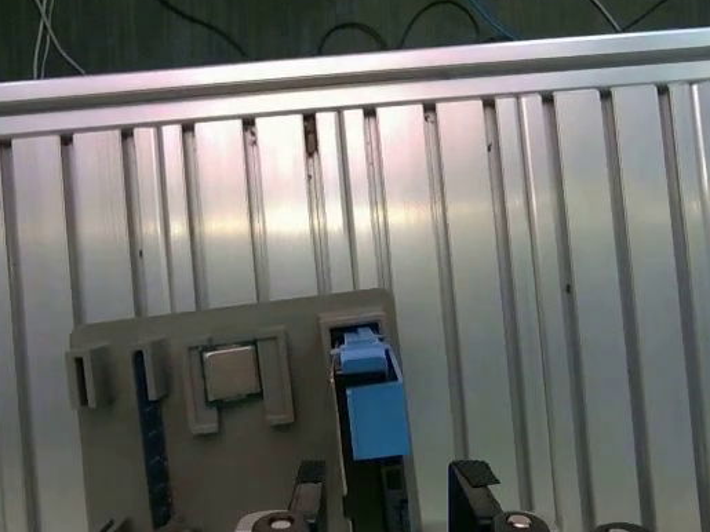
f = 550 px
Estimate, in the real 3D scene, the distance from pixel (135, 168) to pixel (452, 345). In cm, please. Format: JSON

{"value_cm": 24.0}

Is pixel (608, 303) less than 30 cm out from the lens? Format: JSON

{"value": false}

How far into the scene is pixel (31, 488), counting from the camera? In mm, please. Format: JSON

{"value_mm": 350}

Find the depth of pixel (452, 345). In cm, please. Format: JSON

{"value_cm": 36.1}

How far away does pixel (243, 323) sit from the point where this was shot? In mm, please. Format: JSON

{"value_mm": 346}

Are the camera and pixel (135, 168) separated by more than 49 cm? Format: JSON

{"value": false}

